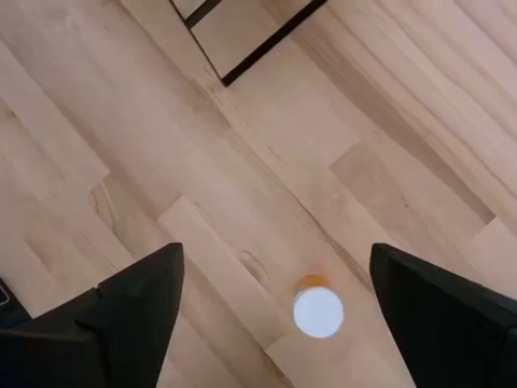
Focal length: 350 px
* **the white cap at <319, 310> observed depth:** 31.2 cm
* **the white cap at <319, 310> physical width:** 4.3 cm
